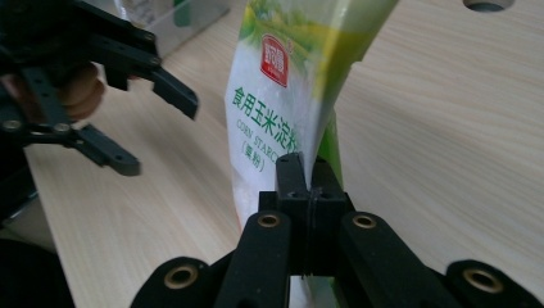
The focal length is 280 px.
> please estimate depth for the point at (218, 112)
approximately 31.8 cm
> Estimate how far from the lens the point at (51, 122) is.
approximately 16.1 cm
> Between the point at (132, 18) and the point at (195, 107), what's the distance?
approximately 24.7 cm
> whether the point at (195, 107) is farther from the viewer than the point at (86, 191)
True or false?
false
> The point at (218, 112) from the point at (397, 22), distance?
approximately 23.7 cm
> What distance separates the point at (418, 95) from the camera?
approximately 26.7 cm
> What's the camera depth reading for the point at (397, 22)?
approximately 33.0 cm
